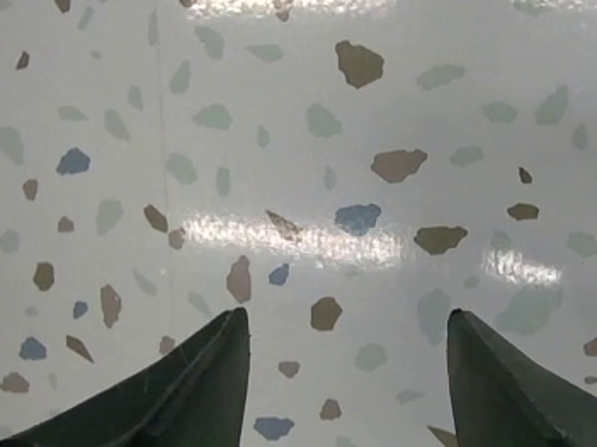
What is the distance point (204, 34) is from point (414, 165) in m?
0.097

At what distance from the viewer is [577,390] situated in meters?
0.094

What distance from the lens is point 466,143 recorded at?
0.229 metres

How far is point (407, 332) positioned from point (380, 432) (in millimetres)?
46

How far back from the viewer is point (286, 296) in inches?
10.74

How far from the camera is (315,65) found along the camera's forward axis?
0.247 meters

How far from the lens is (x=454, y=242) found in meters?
0.238

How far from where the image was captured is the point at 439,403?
0.253 metres

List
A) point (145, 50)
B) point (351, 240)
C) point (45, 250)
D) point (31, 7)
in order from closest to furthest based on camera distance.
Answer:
point (351, 240) < point (145, 50) < point (31, 7) < point (45, 250)

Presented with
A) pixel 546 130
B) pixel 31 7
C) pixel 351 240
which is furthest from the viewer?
pixel 31 7

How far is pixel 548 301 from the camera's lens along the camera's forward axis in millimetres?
228

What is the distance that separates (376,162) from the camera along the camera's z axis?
0.803 ft

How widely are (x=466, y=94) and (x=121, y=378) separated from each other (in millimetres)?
206

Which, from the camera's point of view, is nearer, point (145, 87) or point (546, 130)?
point (546, 130)

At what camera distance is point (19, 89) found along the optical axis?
0.310 metres

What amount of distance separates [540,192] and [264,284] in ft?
0.379

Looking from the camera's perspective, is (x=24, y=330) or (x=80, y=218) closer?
(x=80, y=218)

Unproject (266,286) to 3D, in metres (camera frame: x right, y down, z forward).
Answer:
(-0.013, 0.026, 0.276)

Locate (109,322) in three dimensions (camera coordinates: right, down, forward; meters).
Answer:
(-0.087, 0.046, 0.316)

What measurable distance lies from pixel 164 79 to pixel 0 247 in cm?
12.9

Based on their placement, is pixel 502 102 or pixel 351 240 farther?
pixel 351 240

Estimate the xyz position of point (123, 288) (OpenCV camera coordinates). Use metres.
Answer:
(-0.079, 0.029, 0.308)

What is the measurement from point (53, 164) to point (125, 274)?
59 millimetres
